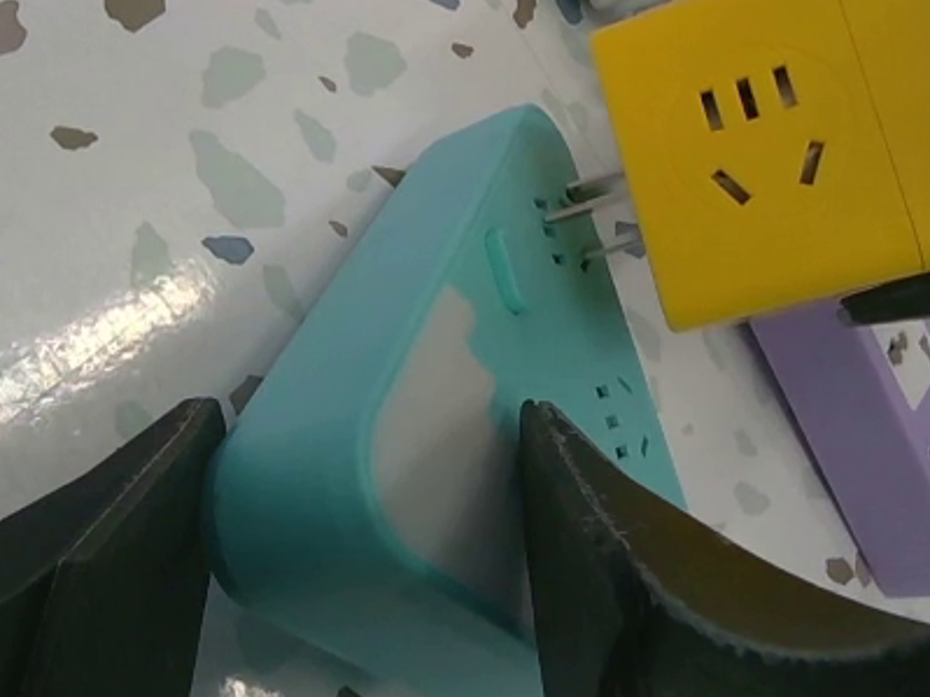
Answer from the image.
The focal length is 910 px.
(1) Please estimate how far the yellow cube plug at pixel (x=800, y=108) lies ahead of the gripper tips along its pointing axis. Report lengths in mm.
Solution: 43 millimeters
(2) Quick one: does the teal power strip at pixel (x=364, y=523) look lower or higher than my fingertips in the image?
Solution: lower
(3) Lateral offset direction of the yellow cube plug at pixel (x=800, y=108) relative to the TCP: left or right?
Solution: right
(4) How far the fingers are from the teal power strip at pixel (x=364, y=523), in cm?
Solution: 3.5 centimeters
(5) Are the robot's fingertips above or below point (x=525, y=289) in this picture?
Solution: below
